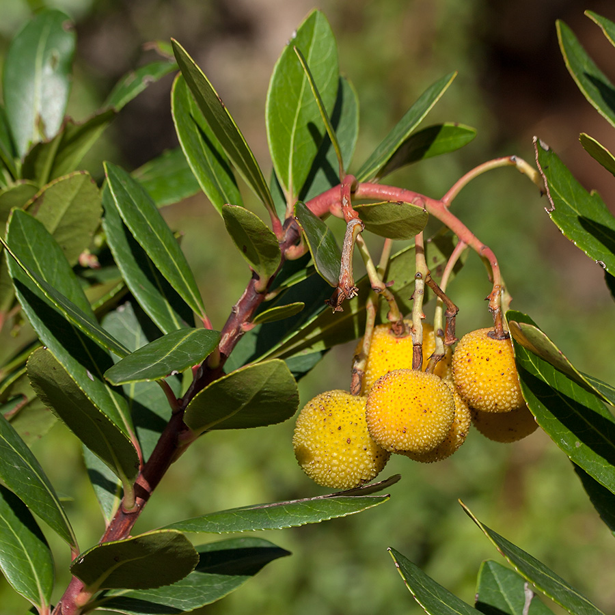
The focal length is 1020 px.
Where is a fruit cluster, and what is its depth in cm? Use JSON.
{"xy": [411, 406], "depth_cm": 18.4}
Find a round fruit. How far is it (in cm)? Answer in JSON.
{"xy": [337, 441], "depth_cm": 19.9}
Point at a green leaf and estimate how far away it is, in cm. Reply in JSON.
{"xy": [279, 514], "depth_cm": 17.7}
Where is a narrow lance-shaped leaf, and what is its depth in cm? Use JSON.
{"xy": [301, 102], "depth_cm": 21.3}
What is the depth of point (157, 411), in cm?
21.1
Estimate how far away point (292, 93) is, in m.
0.212
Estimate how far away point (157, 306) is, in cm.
20.4
